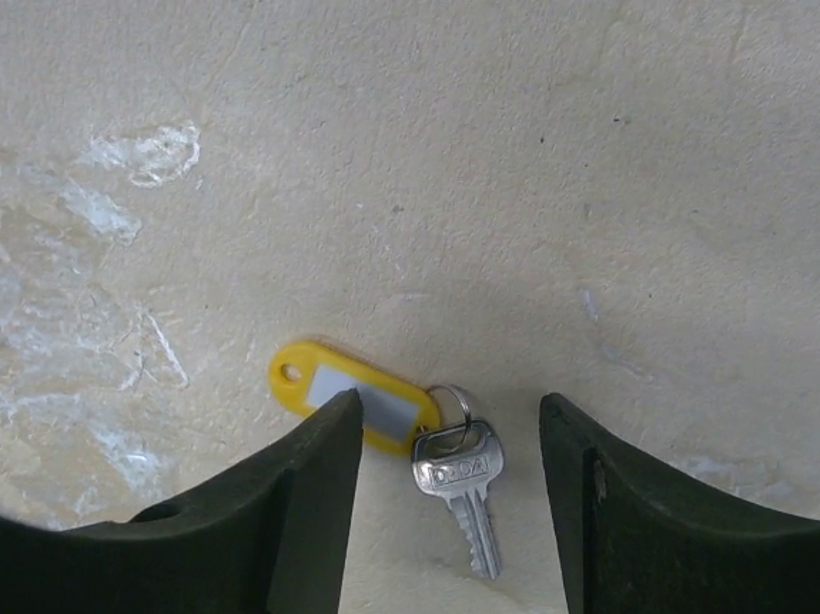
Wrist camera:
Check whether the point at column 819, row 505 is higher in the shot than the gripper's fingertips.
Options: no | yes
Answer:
no
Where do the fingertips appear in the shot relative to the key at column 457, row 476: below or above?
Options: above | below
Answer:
above
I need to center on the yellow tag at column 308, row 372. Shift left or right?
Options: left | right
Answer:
left
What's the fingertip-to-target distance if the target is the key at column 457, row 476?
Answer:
23 mm
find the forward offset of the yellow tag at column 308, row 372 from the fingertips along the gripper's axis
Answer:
9 mm
